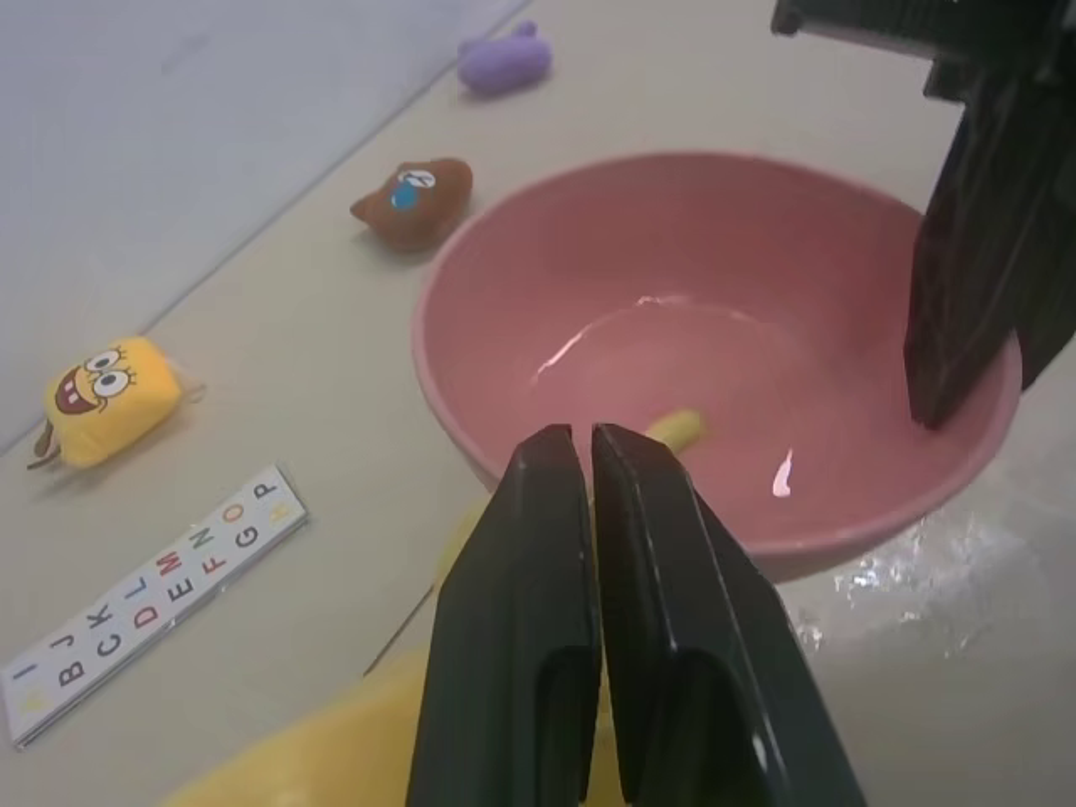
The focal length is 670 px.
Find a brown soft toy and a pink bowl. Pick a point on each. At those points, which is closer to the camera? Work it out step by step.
Brown soft toy: at (421, 202), depth ≈ 51.5 cm
Pink bowl: at (727, 286), depth ≈ 21.2 cm
Compare the depths: 21.2 < 51.5
Closer: pink bowl
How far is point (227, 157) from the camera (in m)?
0.586
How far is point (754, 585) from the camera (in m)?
0.065
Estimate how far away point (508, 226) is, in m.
0.197
